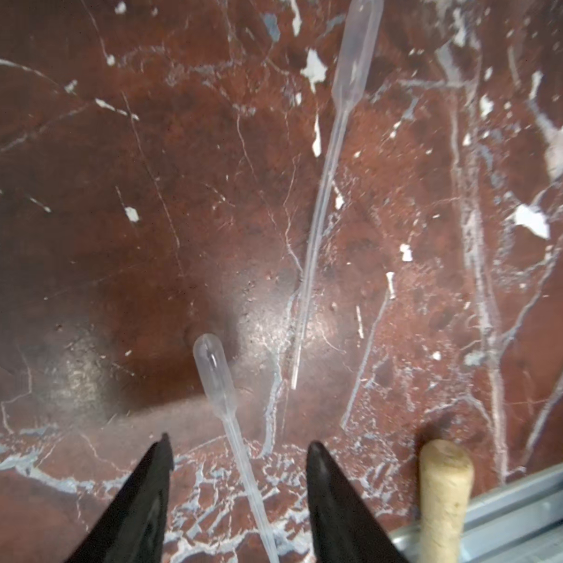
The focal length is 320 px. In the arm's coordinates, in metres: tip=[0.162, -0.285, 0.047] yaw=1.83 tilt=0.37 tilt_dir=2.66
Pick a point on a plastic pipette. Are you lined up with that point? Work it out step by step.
Plastic pipette: pixel (356, 61)
Spot straight below the gripper: (209, 391)
Offset right in the picture ~ 0.058 m
Offset up in the picture ~ 0.121 m
Picture right, in the arm's axes = (cos(yaw), sin(yaw)) = (cos(1.83), sin(1.83)) = (-0.256, 0.967)
Picture up, in the arm's axes = (-sin(yaw), cos(yaw)) = (-0.967, -0.256)
Move = offset right * picture right + offset up * picture up = 0.058 * (-0.256, 0.967) + 0.121 * (-0.967, -0.256) = (-0.132, 0.025) m
New position = tip + move = (0.162, -0.285) + (-0.132, 0.025) = (0.030, -0.260) m
Length of the move = sqrt((-0.132)**2 + 0.025**2) = 0.134 m
Lined up (within 0.02 m)? 0.134 >= 0.02, so no
